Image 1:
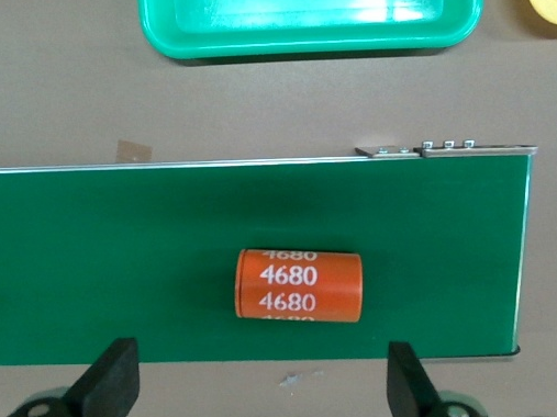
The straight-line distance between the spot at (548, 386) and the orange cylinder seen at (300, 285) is 297 millimeters.
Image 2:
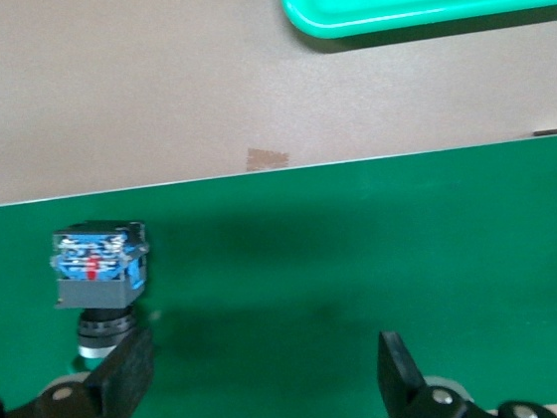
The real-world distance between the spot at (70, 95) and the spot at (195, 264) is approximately 167 millimeters.
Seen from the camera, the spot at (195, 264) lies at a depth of 214 millimeters.
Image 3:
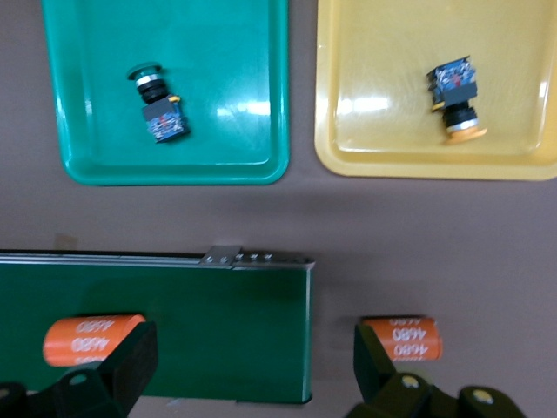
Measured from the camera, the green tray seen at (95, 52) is 372 millimeters away.
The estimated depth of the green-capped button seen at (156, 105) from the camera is 350 millimeters.
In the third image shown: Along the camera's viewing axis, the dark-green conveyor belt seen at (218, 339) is 347 millimeters out.
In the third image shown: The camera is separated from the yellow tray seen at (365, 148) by 370 millimeters.
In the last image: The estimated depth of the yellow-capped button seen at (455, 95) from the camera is 328 millimeters.
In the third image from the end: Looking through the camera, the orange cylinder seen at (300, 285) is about 266 millimeters away.
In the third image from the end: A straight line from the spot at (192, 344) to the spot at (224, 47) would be 222 millimeters long.
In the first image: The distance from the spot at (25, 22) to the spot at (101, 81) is 75 millimeters.
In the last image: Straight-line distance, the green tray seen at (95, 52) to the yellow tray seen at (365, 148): 318 millimeters.
